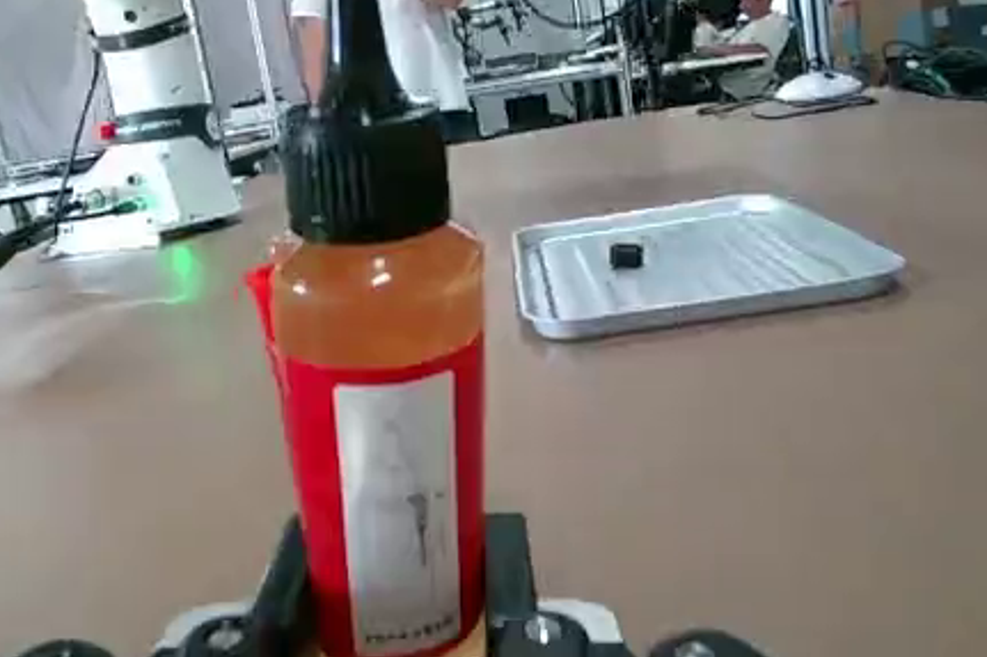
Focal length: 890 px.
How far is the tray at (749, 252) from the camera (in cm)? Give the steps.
Actual span: about 20.2 cm
Edges: (516, 287), (862, 237)
Apparent span = sqrt((862 - 516)^2 + (287 - 237)^2) = 350 px
Distance = focal length * actual span / apparent span = 890 * 20.2 / 350 = 51.4 cm
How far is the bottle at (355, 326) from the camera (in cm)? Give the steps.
Actual span: about 2.8 cm
Edges: (273, 327), (482, 325)
Apparent span = sqrt((482 - 273)^2 + (327 - 325)^2) = 209 px
Distance = focal length * actual span / apparent span = 890 * 2.8 / 209 = 11.9 cm
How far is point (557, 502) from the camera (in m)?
0.292
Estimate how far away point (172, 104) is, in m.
1.036
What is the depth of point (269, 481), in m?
0.343
